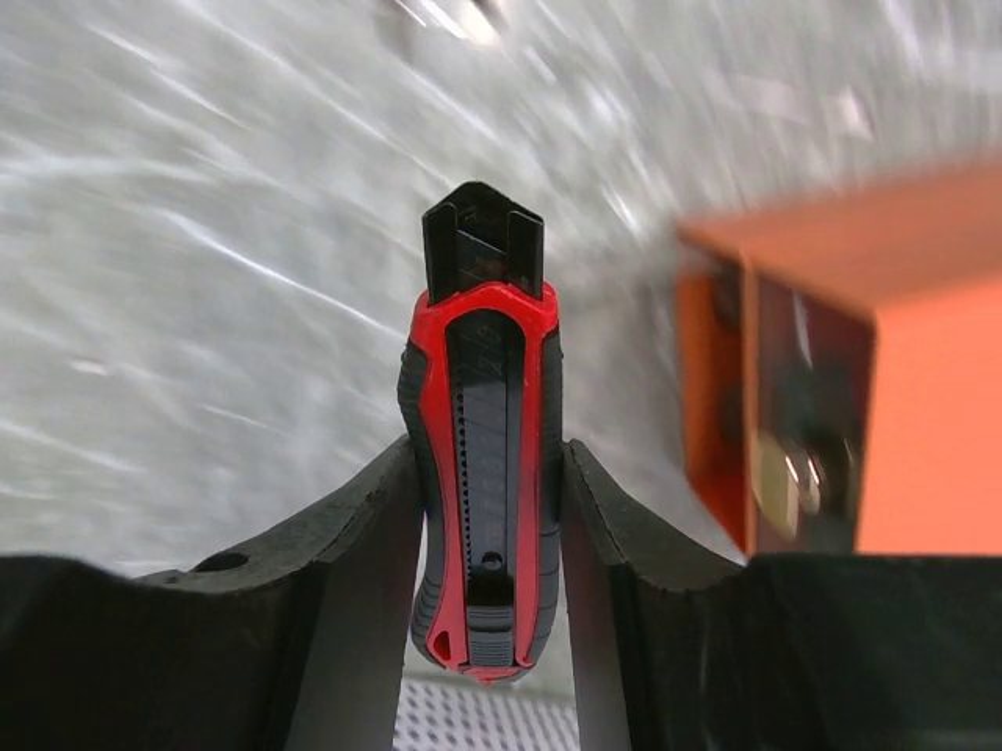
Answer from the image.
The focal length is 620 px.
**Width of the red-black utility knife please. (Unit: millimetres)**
Looks like 32 mm.

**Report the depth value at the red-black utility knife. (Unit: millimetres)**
Roughly 125 mm from the viewpoint.

